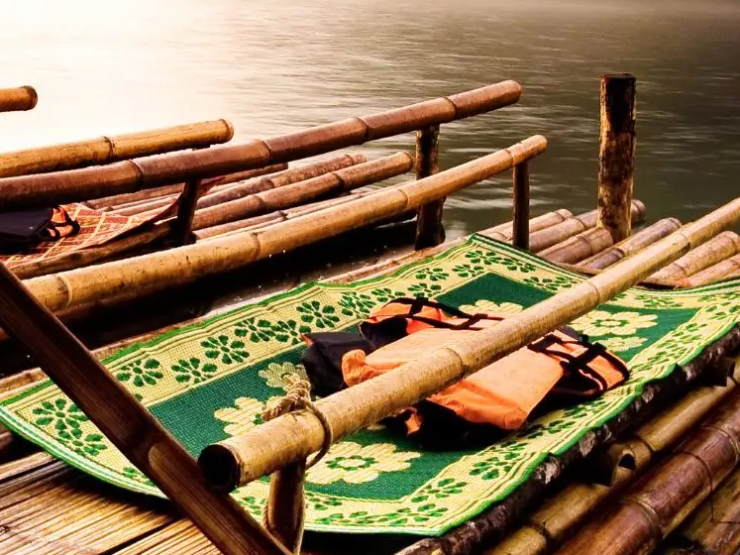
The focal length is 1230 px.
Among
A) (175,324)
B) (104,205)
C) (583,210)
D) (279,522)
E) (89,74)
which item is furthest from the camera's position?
(89,74)

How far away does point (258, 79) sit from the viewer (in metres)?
17.7

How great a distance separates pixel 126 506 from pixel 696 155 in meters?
9.95

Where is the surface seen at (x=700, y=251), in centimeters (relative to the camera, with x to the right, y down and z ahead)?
(157, -13, 630)

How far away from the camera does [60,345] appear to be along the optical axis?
72.9 inches

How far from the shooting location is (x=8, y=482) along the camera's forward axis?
110 inches

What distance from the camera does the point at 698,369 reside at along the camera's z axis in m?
3.75

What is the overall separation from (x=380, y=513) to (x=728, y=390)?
1.81m

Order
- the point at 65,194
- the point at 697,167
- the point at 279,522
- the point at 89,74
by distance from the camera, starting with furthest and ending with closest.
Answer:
the point at 89,74 > the point at 697,167 > the point at 65,194 > the point at 279,522

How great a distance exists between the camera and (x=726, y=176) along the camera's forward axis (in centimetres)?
1093

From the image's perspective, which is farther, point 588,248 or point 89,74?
point 89,74

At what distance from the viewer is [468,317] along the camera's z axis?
3793 millimetres

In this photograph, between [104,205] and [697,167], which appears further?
[697,167]

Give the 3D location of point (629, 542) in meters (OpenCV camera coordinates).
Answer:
(0.61, 0.64, 3.15)

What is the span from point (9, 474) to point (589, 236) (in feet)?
13.0

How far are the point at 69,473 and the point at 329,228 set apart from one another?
5.07 ft

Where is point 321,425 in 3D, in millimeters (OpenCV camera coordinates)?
(-82, 242, 2046)

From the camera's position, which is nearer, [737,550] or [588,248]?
[737,550]

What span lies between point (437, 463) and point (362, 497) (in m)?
0.27

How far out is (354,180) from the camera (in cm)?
661

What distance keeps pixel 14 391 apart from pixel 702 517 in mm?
1970

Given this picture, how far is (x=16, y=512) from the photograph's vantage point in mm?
2653

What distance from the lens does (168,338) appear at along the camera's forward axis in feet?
11.6
